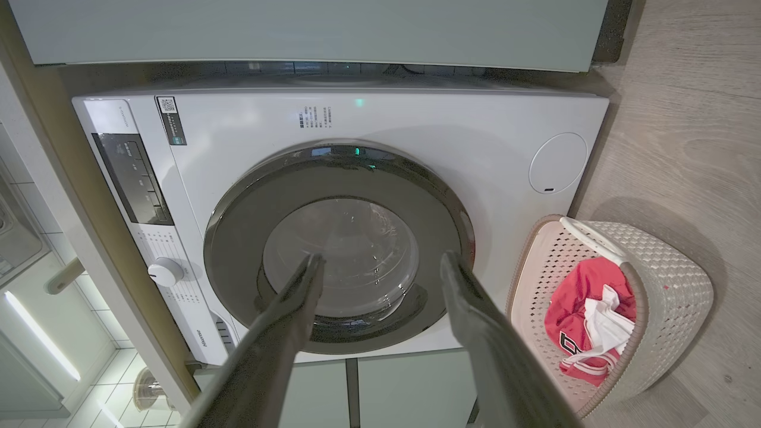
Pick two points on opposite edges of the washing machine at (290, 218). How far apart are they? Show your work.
Actual size ≈ 80.5 cm
Edge pixels: (127, 225), (568, 208)
Apparent size = √((568 − 127)² + (225 − 208)²) = 441 px
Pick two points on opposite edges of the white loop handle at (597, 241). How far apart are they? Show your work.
Actual size ≈ 9.8 cm
Edge pixels: (561, 217), (625, 261)
Apparent size = √((625 − 561)² + (261 − 217)²) = 78 px
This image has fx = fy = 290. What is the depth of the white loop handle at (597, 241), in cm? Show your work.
Depth = focal length × actual size ÷ apparent size = 290 × 9.8 ÷ 78 = 36.4 cm
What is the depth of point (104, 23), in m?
0.347
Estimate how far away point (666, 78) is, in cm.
40.8
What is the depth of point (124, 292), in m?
0.539
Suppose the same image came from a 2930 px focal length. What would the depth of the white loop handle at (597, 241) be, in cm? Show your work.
Depth = focal length × actual size ÷ apparent size = 2930 × 9.8 ÷ 78 = 368.1 cm
